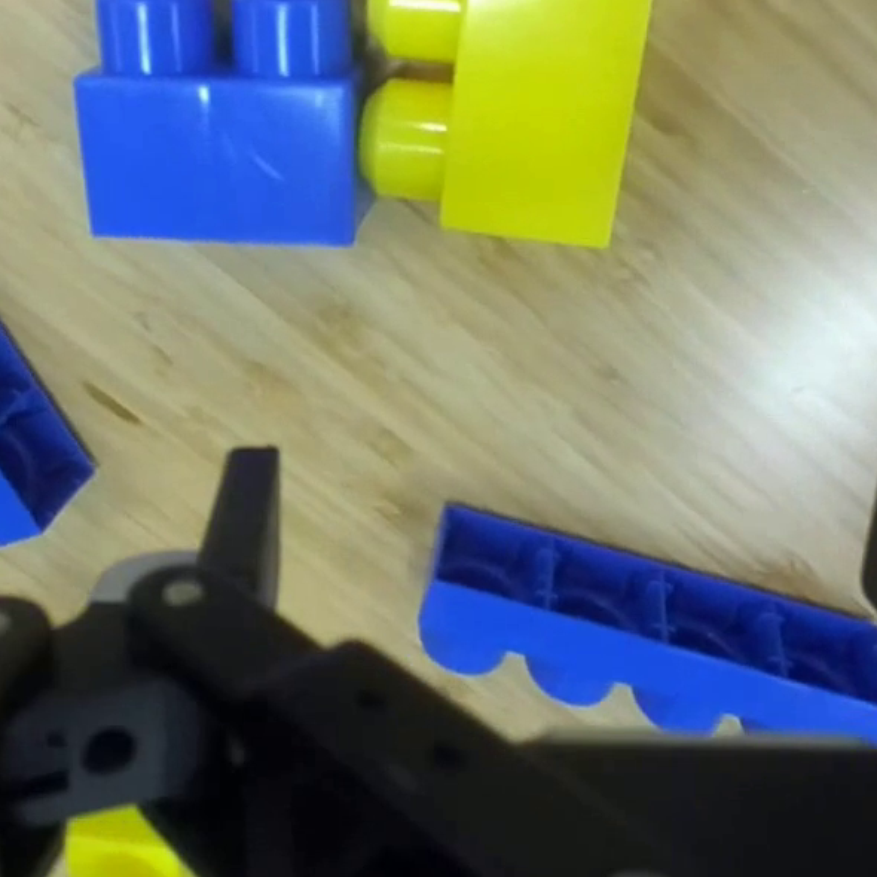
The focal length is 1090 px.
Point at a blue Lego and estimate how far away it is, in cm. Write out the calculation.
Pixel: (217, 138)
Opposite edges: (77, 105), (357, 108)
Size in the image = √((357 − 77)² + (108 − 105)²) = 280 px
True size ≈ 6.4 cm
Depth = focal length × true size ÷ size in the image = 1090 × 6.4 ÷ 280 = 24.9 cm
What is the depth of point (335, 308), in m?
0.296
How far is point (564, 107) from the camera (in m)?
0.233
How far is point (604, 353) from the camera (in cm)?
29.0
